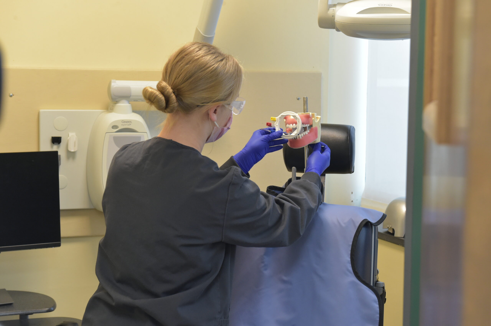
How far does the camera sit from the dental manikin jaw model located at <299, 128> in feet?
around 6.2 feet
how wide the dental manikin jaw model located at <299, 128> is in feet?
around 0.4 feet
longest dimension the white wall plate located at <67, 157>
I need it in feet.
around 1.3 feet
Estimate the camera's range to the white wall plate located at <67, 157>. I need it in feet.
around 8.2 feet
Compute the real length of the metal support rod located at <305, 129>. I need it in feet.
around 0.8 feet
